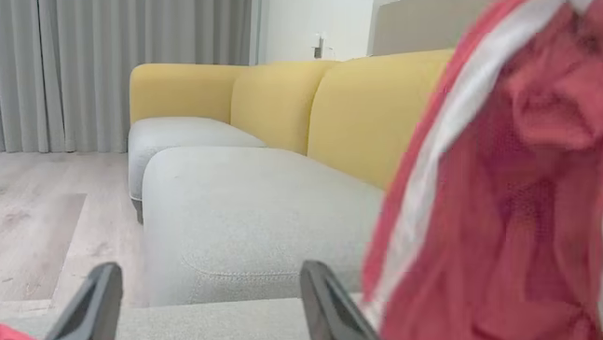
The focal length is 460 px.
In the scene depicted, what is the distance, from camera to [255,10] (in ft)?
11.663

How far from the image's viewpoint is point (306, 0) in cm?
264.6

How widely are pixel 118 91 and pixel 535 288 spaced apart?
11.646ft

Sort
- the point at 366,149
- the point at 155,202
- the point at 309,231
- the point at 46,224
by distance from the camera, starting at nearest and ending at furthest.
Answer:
the point at 309,231, the point at 155,202, the point at 366,149, the point at 46,224

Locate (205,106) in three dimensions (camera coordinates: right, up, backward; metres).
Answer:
(-0.580, 0.388, -2.796)

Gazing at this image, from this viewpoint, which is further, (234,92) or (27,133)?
(27,133)

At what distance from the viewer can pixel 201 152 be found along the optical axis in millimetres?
1393

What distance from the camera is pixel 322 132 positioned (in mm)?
1657

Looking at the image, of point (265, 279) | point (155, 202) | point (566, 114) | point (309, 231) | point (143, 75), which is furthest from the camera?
point (143, 75)

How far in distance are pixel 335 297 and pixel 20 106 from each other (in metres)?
3.714

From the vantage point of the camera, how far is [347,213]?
836 mm

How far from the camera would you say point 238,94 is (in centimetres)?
267.1

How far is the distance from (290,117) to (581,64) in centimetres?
166.6

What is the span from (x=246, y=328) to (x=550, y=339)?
0.227m

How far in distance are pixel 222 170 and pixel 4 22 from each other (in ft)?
9.395

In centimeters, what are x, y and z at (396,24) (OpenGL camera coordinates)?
(33.5, 52.4, -186.7)

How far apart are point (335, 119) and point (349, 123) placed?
0.101 m

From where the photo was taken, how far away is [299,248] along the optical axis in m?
0.685

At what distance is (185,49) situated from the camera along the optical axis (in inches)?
139.46

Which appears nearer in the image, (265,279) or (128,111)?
(265,279)

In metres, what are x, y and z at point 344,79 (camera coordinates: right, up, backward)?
(0.127, 0.279, -1.554)

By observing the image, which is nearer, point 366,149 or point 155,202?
point 155,202

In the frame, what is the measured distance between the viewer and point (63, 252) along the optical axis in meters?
1.414
